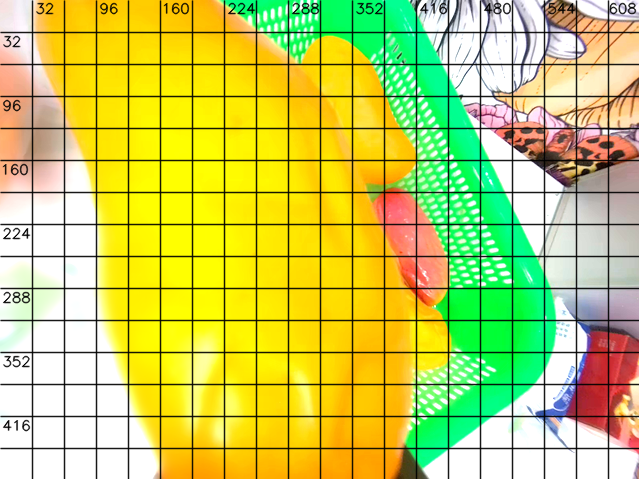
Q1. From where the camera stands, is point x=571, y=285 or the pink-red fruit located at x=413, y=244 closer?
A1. the pink-red fruit located at x=413, y=244

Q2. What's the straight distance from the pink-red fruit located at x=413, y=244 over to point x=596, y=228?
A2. approximately 220 millimetres

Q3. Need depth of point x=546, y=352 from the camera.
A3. approximately 239 millimetres

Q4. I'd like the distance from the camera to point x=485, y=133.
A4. approximately 388 millimetres

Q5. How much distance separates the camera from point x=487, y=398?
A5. approximately 222 millimetres

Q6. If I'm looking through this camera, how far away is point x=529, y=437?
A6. approximately 337 millimetres

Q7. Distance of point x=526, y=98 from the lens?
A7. approximately 355 millimetres

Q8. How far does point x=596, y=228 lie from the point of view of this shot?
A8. approximately 336 millimetres

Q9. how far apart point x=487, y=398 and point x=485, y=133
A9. approximately 307 millimetres

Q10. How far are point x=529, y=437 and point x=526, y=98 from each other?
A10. approximately 370 millimetres

